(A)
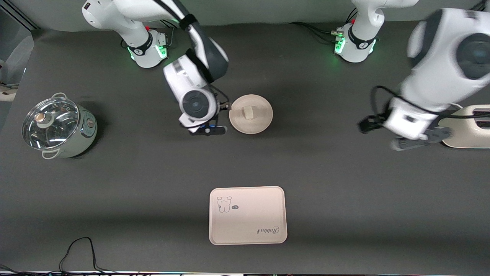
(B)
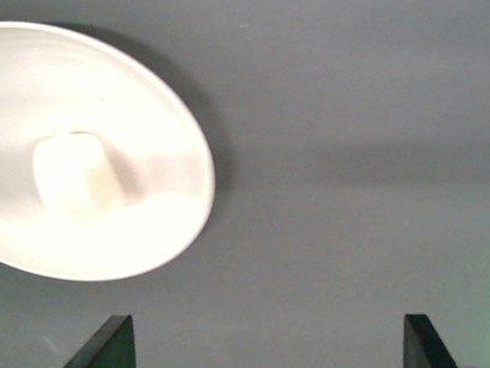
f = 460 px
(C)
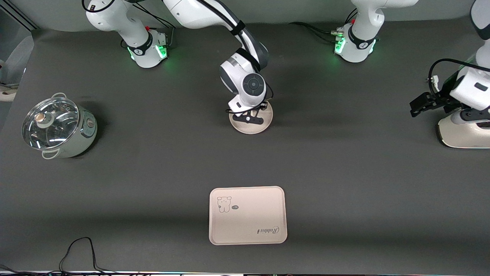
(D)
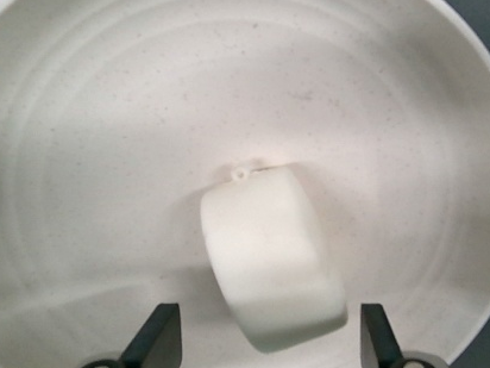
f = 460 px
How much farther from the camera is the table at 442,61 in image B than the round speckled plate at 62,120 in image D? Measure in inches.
6 inches
